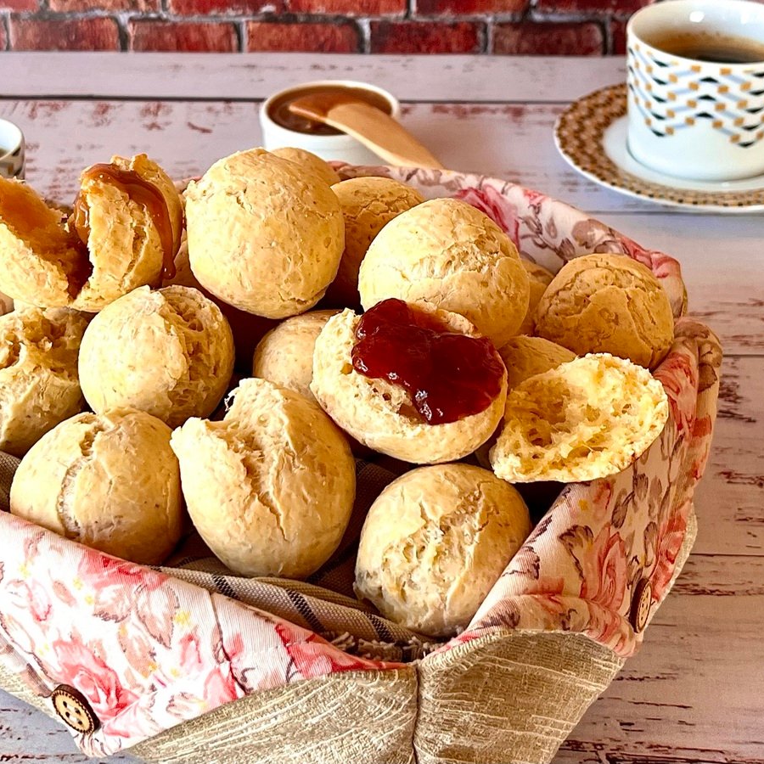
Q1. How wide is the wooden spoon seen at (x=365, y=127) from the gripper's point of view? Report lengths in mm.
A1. About 19 millimetres across.

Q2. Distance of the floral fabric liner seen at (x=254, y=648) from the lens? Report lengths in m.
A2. I'd estimate 0.496 metres.

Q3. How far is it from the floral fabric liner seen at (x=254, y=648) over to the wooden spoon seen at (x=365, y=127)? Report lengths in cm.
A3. About 38.4 centimetres.

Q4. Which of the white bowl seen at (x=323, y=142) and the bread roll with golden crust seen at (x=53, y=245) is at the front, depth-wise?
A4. The bread roll with golden crust sits closer.

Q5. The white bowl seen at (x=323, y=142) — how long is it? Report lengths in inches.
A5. I'd put the white bowl seen at (x=323, y=142) at 2.7 inches.

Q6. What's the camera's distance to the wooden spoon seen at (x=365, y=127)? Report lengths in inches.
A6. I'd say 32.2 inches.

